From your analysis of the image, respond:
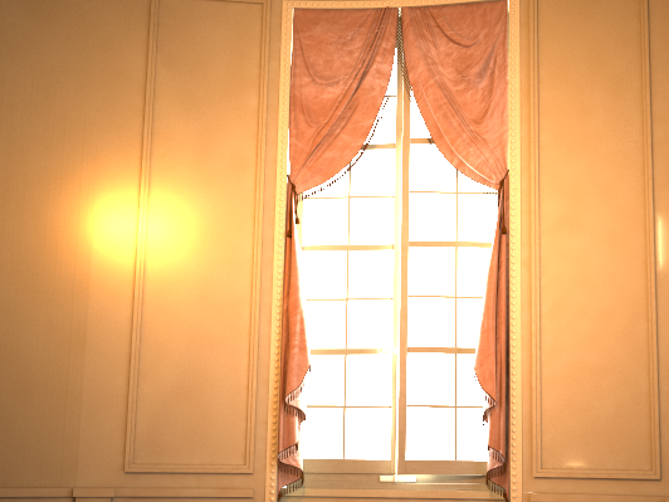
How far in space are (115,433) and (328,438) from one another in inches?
47.5

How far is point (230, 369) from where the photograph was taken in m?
6.37

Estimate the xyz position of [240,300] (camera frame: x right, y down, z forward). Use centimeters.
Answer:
(-53, 28, 644)

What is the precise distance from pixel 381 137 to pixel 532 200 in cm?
109

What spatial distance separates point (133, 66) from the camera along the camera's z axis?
21.6 ft

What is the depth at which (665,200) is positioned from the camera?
19.0 ft

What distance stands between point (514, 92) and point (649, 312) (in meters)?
1.52

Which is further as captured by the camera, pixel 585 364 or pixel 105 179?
pixel 105 179

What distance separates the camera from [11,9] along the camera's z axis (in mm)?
6399

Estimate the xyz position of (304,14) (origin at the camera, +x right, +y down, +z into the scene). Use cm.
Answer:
(-17, -143, 677)

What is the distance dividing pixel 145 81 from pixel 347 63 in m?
1.19

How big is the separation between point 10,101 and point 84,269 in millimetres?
1014

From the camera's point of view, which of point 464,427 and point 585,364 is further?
point 464,427

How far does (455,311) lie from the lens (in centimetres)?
642

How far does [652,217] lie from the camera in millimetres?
5802

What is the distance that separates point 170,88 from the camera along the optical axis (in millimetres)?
6615

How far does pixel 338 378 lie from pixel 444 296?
0.79 meters

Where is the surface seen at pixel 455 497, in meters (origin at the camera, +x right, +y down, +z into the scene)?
(0.68, 1.39, 6.24)

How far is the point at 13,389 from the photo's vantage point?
608cm

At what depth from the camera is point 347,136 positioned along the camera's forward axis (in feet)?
21.5
